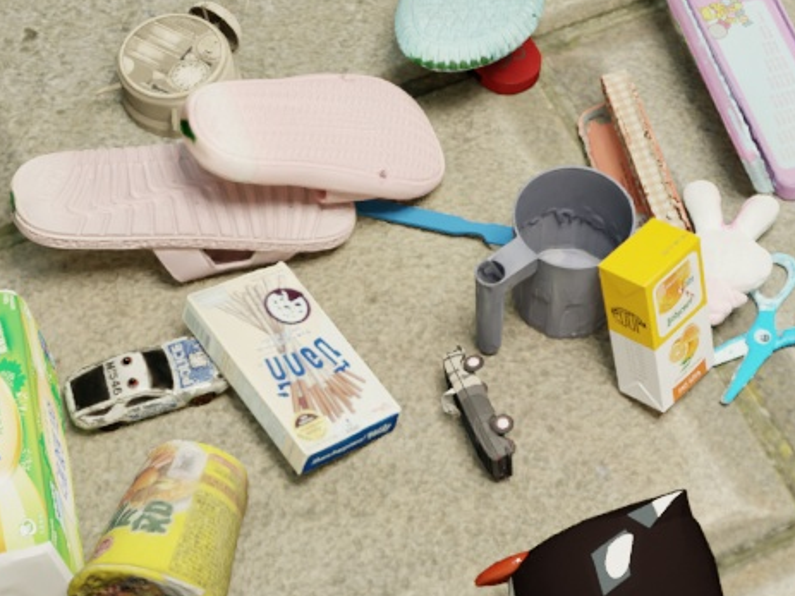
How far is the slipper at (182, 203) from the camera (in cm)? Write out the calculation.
Edges: (19, 166), (331, 249)
True size parallel to the image plane ≈ 23.1 cm
Size in pixels = √((331 − 19)² + (249 − 166)²) = 323 px
Focal length ≈ 1580 px
Distance = focal length × true size ÷ size in pixels = 1580 × 23.1 ÷ 323 = 113.0 cm
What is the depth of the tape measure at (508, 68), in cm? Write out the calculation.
Edges: (481, 85), (540, 50)
True size parallel to the image plane ≈ 5.4 cm
Size in pixels = √((540 − 481)² + (85 − 50)²) = 69 px
Distance = focal length × true size ÷ size in pixels = 1580 × 5.4 ÷ 69 = 123.7 cm
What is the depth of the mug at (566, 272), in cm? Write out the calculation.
Edges: (557, 168), (494, 354)
True size parallel to the image plane ≈ 13.7 cm
Size in pixels = √((557 − 494)² + (354 − 168)²) = 196 px
Distance = focal length × true size ÷ size in pixels = 1580 × 13.7 ÷ 196 = 110.4 cm
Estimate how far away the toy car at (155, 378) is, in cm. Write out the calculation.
Edges: (67, 408), (216, 366)
True size parallel to the image plane ≈ 10.5 cm
Size in pixels = √((216 − 67)² + (408 − 366)²) = 155 px
Distance = focal length × true size ÷ size in pixels = 1580 × 10.5 ÷ 155 = 107.0 cm
